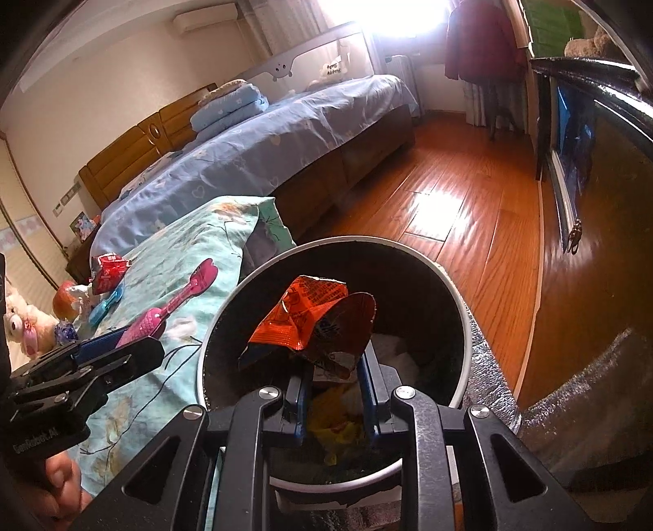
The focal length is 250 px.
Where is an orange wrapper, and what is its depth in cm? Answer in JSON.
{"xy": [323, 323], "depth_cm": 9.6}
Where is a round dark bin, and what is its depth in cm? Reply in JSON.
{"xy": [420, 306], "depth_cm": 21.1}
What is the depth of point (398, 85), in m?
1.111
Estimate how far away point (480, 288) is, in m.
0.655
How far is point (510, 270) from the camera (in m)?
0.655
